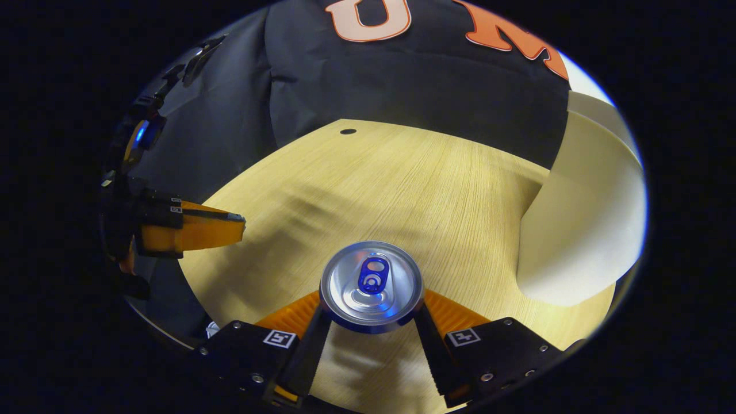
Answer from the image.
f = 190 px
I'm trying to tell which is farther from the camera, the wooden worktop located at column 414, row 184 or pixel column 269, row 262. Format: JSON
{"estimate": "wooden worktop located at column 414, row 184"}
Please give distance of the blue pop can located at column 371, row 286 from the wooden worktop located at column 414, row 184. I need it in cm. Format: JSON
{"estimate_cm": 23.7}
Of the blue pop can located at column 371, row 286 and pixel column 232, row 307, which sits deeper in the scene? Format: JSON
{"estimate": "pixel column 232, row 307"}
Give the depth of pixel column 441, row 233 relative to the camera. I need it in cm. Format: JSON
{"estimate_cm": 22.9}
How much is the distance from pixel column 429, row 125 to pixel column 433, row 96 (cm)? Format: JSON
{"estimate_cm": 10.1}
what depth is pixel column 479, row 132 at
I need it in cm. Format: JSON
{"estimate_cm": 37.9}
